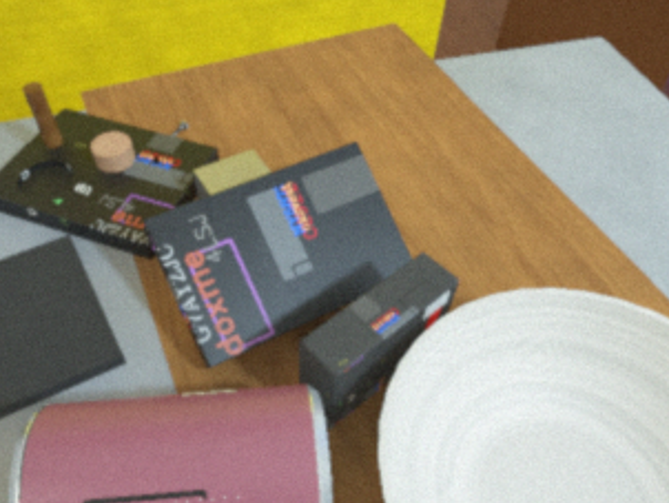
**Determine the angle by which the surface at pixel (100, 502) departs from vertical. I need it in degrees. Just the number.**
53

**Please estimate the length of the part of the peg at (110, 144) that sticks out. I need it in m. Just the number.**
0.013

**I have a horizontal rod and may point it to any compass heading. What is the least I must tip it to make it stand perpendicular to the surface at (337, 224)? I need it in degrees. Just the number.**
59

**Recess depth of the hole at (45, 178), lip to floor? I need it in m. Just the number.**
0.005

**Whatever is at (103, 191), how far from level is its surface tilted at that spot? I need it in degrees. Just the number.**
0

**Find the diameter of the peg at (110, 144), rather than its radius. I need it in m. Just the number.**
0.026

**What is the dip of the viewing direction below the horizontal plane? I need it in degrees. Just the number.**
49

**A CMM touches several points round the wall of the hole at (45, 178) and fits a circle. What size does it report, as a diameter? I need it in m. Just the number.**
0.036

